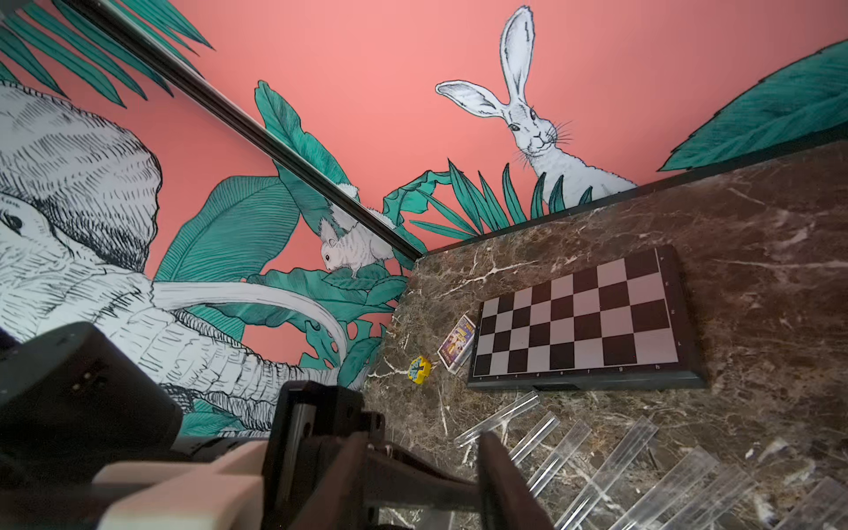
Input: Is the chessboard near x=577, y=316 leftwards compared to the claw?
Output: nope
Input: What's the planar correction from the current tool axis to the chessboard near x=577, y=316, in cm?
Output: Move 19.7 cm right and 12.7 cm down.
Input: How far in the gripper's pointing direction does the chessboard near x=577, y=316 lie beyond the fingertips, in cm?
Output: About 25.2 cm, forward only.
